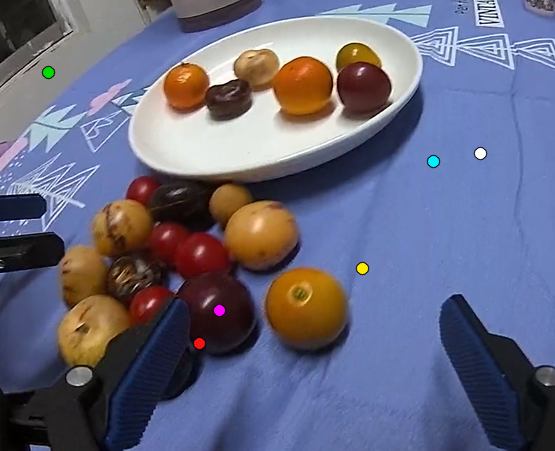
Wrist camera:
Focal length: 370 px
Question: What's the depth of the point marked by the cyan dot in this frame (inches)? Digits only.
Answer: 8.9

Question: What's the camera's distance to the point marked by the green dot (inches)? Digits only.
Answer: 46.4

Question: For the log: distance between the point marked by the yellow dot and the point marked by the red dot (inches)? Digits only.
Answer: 3.6

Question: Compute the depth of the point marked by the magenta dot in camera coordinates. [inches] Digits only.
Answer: 6.5

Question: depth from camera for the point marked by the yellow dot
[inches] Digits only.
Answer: 7.5

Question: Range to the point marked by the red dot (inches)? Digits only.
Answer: 6.7

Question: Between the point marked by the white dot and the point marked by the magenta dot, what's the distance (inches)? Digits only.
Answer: 7.6

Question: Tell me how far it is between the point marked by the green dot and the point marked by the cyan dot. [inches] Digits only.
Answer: 59.0

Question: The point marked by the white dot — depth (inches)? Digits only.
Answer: 8.6

